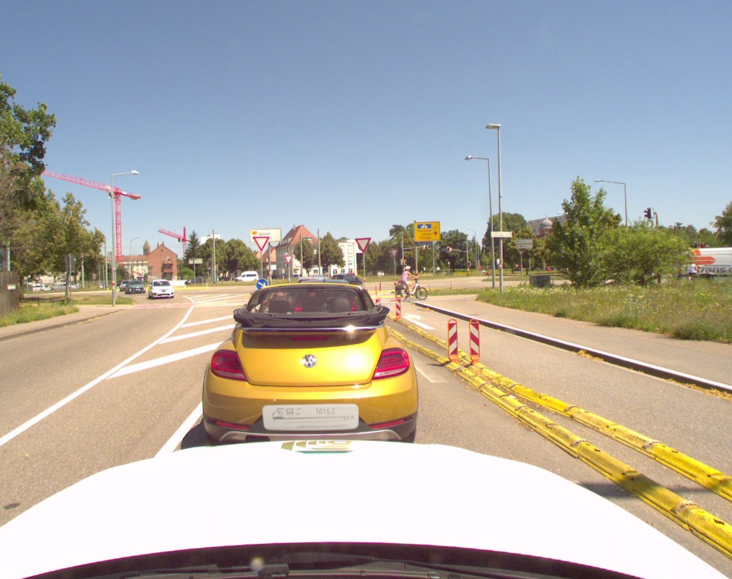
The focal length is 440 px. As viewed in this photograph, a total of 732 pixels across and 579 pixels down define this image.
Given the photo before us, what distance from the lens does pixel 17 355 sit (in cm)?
918

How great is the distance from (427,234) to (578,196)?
782 centimetres

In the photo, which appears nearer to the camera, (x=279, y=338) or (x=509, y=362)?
(x=279, y=338)

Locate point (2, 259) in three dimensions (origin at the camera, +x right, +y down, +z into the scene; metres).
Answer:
(-15.59, -1.26, 17.16)

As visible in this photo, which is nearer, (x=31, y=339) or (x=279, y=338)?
(x=279, y=338)

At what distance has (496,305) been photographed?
18311mm

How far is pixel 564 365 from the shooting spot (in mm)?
7704

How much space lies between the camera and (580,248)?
80.8ft

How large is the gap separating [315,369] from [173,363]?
526cm

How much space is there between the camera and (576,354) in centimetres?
873

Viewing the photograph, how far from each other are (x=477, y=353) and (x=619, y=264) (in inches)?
785

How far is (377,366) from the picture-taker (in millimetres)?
3592

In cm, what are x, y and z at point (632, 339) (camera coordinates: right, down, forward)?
(511, 94, 949)

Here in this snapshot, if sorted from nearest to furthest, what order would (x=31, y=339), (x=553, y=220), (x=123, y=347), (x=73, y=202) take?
(x=123, y=347) < (x=31, y=339) < (x=553, y=220) < (x=73, y=202)

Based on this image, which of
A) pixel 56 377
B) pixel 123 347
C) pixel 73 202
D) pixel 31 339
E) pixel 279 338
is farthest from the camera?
pixel 73 202

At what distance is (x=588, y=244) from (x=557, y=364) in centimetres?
1850

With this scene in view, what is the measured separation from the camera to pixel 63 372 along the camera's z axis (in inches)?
279

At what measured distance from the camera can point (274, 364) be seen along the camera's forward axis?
3.44 metres

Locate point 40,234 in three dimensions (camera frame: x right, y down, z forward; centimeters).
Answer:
(-2687, -445, 3332)

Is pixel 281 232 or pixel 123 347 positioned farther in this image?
pixel 281 232

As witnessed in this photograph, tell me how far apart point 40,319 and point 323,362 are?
18862mm

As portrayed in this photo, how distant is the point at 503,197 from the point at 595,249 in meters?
6.17

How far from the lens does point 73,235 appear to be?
1339 inches
